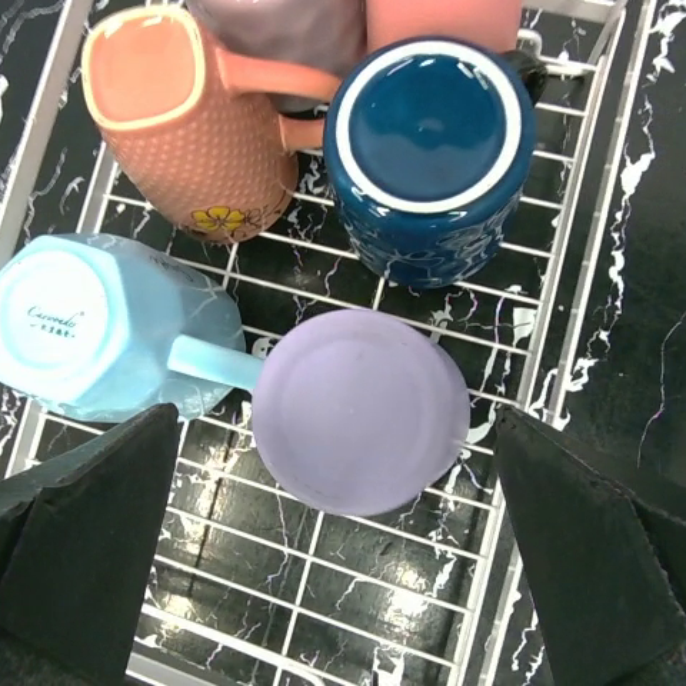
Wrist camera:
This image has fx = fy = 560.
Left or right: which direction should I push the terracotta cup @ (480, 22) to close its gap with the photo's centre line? left
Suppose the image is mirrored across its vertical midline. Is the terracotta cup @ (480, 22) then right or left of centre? left
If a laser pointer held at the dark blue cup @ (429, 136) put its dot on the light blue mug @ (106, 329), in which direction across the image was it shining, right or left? left
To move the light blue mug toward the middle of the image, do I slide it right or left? right
